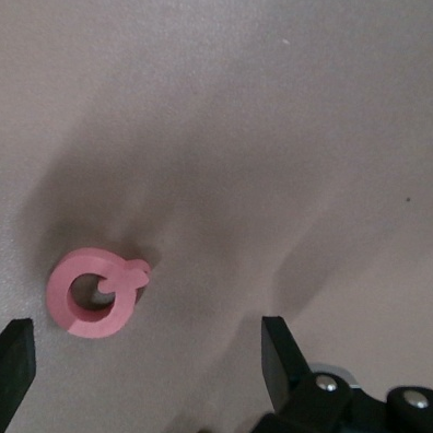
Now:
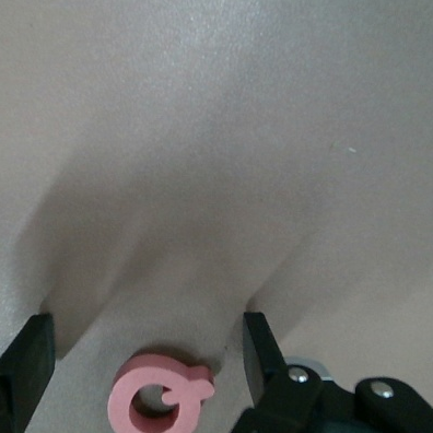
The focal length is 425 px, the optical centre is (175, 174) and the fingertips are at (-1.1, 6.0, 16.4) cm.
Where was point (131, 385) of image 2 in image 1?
[68, 274]
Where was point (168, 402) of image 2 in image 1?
[105, 291]
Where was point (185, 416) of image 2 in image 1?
[120, 304]
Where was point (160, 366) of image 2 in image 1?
[96, 256]
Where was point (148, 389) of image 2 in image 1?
[86, 280]
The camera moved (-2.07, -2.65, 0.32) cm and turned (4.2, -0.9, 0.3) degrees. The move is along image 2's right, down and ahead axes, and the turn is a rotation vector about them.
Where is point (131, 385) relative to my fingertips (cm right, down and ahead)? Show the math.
Same point in image 1: (68, 274)
Lens distortion: small
Corrected for the turn = (68, 274) rotated by (-4.2, 0.9, -0.3) degrees = (74, 308)
Disparity in y = 308 − 385 = -77 px
Pixels from centre = 308 − 174 = 134 px
Depth = (focal length × move down − pixels from centre × move ahead) ÷ disparity = (425 × (-2.65) − 134 × 0.32) ÷ (-77) = (-1126.25 − 42.88) ÷ (-77) = -1169.13 ÷ (-77) = 15.2 cm
Right of the camera = (x − centre x) × depth ÷ focal length = (131 − 175) × 15.2 ÷ 425 = -1.6 cm
Down from the camera = (y − centre y) × depth ÷ focal length = (385 − 174) × 15.2 ÷ 425 = 7.5 cm
From the fingertips = (right, down, depth) − fingertips = (-1.6, 7.5, 15.2) − (-1.1, 6.0, 16.4) = (-0.5, 1.5, -1.2) cm
Between the fingers? maybe
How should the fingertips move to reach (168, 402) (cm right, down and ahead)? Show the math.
Same point in image 1: (105, 291)
Lens distortion: small
Corrected for the turn = (105, 291) rotated by (-4.2, 0.9, -0.3) degrees = (111, 325)
Disparity in y = 325 − 402 = -77 px
Pixels from centre = 325 − 174 = 151 px
Depth = (focal length × move down − pixels from centre × move ahead) ÷ disparity = (425 × (-2.65) − 151 × 0.32) ÷ (-77) = (-1126.25 − 48.32) ÷ (-77) = -1174.57 ÷ (-77) = 15.3 cm
Right of the camera = (x − centre x) × depth ÷ focal length = (168 − 175) × 15.3 ÷ 425 = -0.3 cm
Down from the camera = (y − centre y) × depth ÷ focal length = (402 − 174) × 15.3 ÷ 425 = 8.2 cm
From the fingertips = (right, down, depth) − fingertips = (-0.3, 8.2, 15.3) − (-1.1, 6.0, 16.4) = (0.8, 2.2, -1.1) cm
Between the fingers? no
